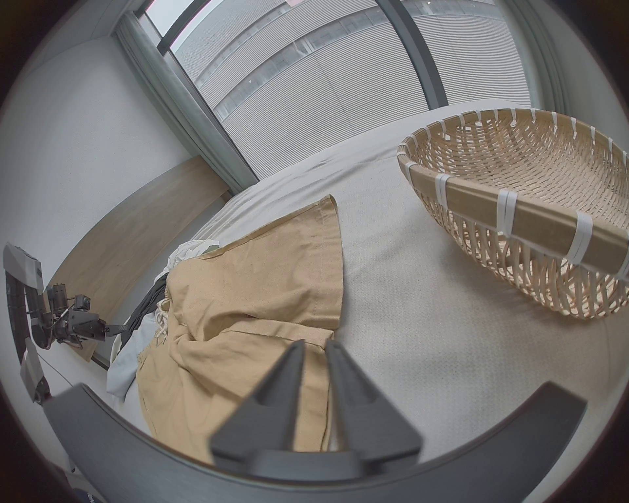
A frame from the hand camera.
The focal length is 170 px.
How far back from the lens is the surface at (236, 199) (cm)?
I'd estimate 108.8cm.
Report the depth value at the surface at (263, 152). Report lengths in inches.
Looks like 44.7in.
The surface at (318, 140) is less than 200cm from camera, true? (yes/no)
Yes.
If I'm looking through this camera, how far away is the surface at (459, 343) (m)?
That's 0.072m.
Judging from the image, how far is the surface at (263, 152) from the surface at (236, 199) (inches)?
approx 16.4in
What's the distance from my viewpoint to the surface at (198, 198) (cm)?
About 104.4cm.
